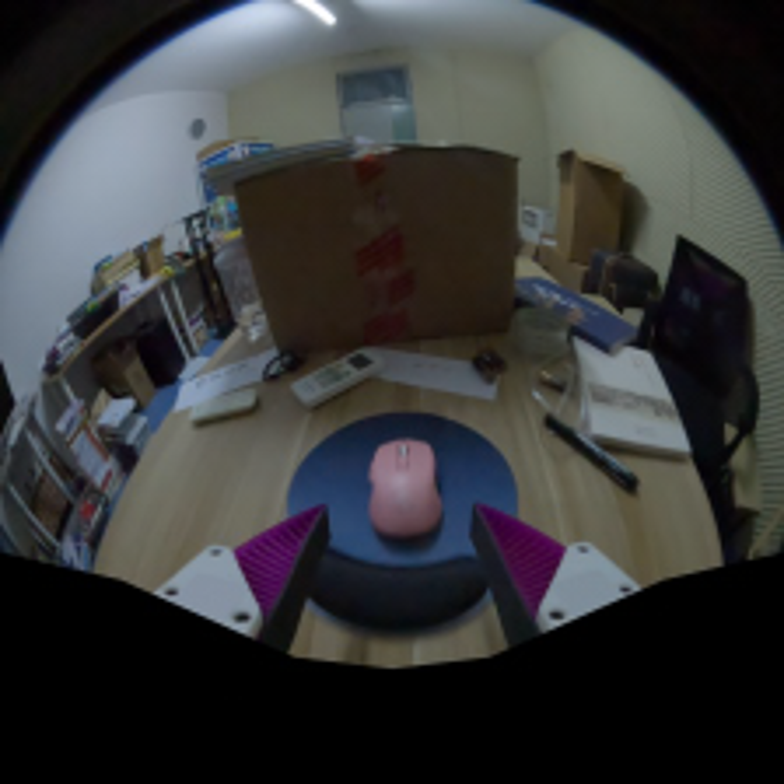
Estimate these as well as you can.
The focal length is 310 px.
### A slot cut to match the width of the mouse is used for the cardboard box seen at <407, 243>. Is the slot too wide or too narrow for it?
Too narrow.

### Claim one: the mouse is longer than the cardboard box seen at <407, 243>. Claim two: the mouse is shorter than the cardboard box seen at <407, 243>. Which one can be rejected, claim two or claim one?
Claim one.

